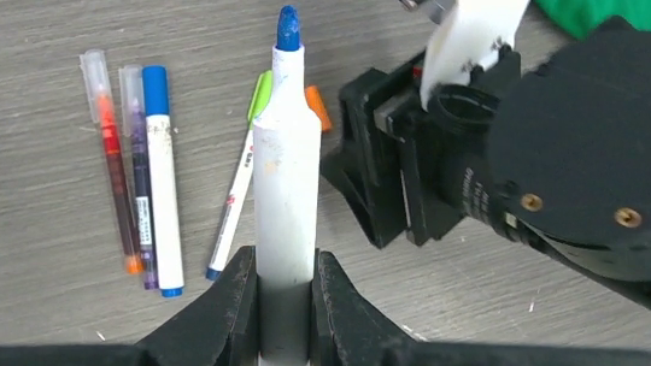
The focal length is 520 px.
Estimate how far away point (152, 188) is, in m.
0.322
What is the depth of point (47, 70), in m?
0.326
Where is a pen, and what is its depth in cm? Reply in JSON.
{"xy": [94, 64], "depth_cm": 32.4}
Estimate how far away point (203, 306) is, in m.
0.098
